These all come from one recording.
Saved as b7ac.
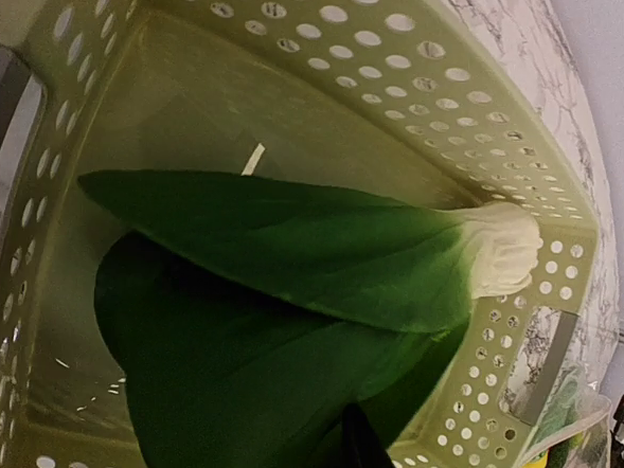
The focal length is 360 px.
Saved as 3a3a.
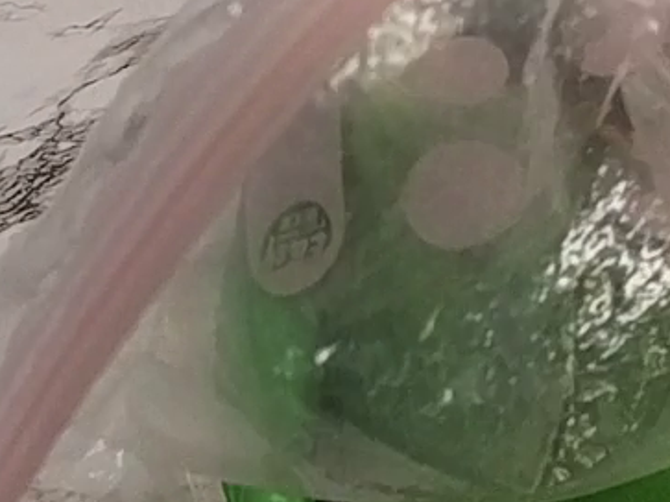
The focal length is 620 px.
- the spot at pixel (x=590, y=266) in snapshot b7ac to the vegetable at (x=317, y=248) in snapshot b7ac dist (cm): 20.2
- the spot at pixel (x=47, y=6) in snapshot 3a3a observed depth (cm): 27.9
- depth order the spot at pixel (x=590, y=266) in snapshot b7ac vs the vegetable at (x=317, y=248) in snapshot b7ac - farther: spot at pixel (x=590, y=266) in snapshot b7ac
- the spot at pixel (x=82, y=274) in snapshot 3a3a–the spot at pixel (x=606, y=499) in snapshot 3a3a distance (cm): 16.8
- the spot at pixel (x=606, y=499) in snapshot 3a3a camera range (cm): 10.0
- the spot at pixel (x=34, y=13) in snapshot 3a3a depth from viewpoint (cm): 27.5
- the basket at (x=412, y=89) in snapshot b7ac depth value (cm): 12.9
